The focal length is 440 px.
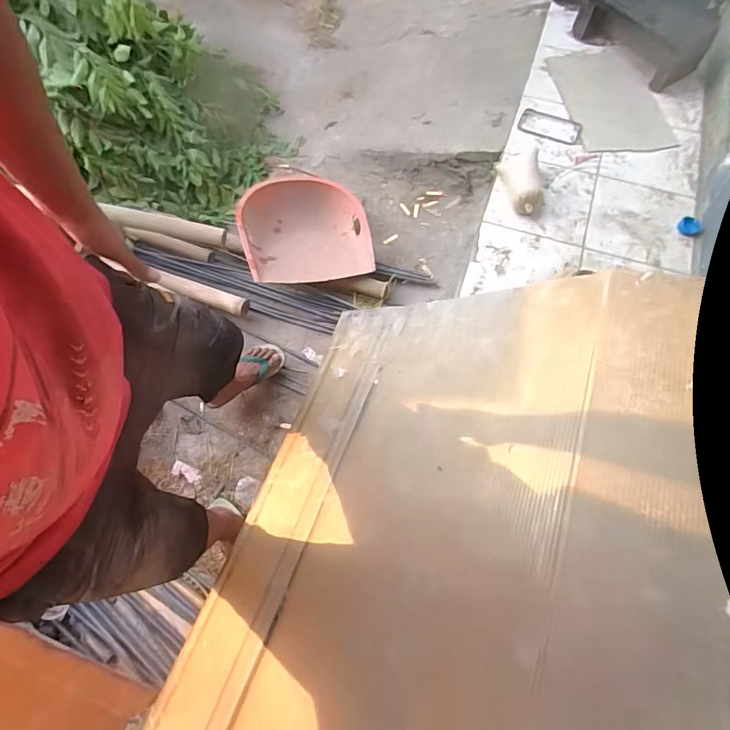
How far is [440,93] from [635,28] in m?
0.754

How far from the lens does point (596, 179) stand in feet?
4.690

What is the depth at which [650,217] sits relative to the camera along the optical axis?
1360 mm

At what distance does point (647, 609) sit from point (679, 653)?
42 mm

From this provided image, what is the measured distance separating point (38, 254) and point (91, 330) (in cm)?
6.7

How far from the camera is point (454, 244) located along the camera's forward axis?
60.85 inches

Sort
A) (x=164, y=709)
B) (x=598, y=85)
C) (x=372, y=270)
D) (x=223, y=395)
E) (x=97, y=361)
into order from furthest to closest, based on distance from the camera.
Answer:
1. (x=598, y=85)
2. (x=372, y=270)
3. (x=223, y=395)
4. (x=164, y=709)
5. (x=97, y=361)

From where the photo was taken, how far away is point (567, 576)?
0.507 metres

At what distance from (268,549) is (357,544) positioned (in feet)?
0.693

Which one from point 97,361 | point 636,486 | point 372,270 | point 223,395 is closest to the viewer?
point 97,361

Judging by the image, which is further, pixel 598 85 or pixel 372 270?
pixel 598 85

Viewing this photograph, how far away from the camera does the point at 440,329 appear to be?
871 mm

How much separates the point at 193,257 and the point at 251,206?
0.271 meters

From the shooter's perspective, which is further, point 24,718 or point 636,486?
point 24,718

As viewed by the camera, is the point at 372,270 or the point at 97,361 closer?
the point at 97,361

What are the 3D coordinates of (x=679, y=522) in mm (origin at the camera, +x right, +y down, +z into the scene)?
(353, 177, 494)

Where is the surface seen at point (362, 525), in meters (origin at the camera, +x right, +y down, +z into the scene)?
(-0.004, 0.257, 0.706)

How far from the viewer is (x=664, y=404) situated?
1.871ft

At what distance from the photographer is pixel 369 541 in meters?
0.671

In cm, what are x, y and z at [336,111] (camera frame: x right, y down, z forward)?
(-12.5, -109.7, 190.2)

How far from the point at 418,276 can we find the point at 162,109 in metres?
1.089

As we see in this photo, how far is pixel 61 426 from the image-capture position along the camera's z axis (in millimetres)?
290

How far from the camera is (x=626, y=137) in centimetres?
150.3
